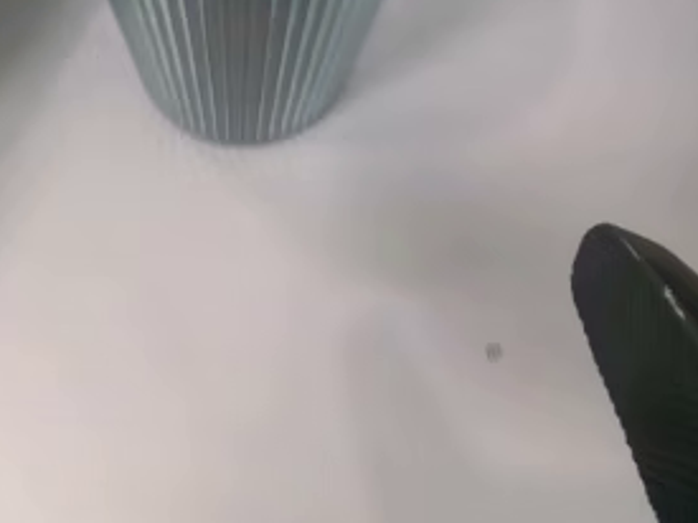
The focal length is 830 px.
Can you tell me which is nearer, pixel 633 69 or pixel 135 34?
pixel 135 34

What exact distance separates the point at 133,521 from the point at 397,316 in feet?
0.335

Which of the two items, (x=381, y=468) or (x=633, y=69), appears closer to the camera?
(x=381, y=468)

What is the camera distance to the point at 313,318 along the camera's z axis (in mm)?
259

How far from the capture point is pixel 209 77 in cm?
21.4

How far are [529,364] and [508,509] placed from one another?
4.4 centimetres

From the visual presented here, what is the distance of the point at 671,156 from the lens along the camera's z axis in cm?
28.9

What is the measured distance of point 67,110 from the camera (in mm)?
262

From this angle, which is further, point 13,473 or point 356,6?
point 13,473

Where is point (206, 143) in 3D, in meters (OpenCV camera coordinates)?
(-0.047, -0.039, 0.267)

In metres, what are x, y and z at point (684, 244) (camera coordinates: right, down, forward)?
(0.105, -0.005, 0.282)

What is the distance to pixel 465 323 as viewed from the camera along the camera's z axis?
266 millimetres

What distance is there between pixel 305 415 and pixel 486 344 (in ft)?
0.198

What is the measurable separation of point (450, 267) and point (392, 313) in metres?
0.024

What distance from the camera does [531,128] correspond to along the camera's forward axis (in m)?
0.284

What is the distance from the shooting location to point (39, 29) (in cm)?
26.8

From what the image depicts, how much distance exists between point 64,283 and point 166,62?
0.081 m

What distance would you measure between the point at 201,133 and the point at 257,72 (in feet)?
0.184

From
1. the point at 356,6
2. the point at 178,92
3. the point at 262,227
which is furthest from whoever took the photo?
the point at 262,227

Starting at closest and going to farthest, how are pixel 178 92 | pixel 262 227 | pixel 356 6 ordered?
1. pixel 356 6
2. pixel 178 92
3. pixel 262 227

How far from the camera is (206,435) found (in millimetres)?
246

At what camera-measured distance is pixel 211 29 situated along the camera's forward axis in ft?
0.608

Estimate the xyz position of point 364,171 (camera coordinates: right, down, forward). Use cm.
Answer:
(0.4, -2.9, 27.3)
